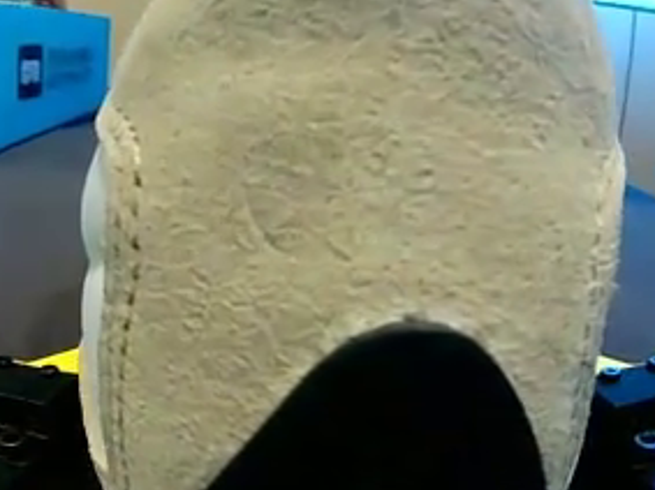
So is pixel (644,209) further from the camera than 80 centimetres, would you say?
no

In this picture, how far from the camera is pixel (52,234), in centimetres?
24.0 centimetres

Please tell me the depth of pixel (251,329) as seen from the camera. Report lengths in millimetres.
42 millimetres

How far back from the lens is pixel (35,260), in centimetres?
21.1 centimetres

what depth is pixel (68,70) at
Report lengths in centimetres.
50.8 centimetres

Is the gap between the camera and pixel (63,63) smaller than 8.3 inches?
no

